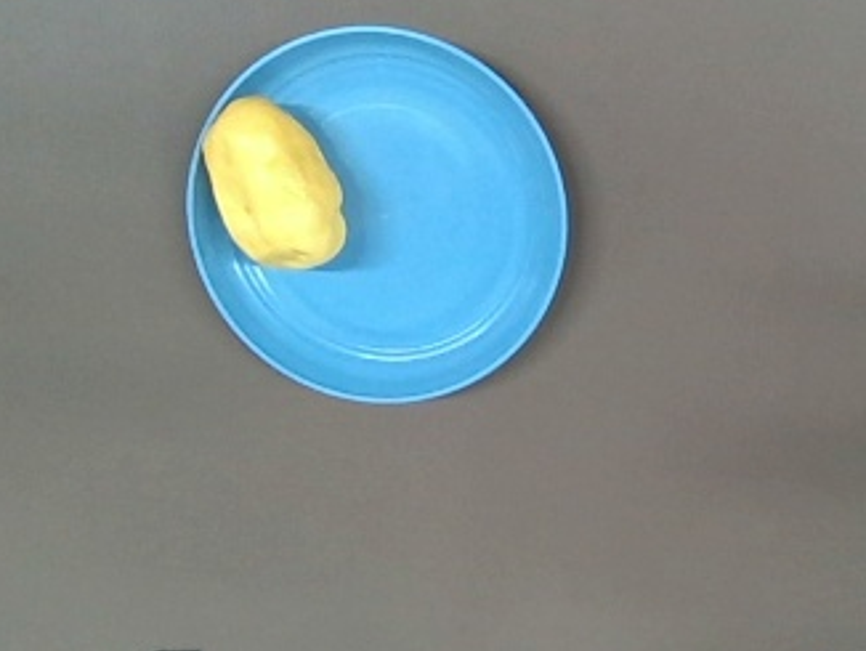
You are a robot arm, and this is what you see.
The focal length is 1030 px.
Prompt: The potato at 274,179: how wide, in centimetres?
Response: My estimate is 5.9 cm.

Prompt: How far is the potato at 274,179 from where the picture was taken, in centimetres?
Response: Estimated at 49.9 cm.

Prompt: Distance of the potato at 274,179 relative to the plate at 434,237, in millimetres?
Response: Estimated: 92 mm.

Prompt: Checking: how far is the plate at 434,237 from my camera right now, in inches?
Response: The depth is 21.8 in.

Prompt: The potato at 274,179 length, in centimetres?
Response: My estimate is 9.0 cm.

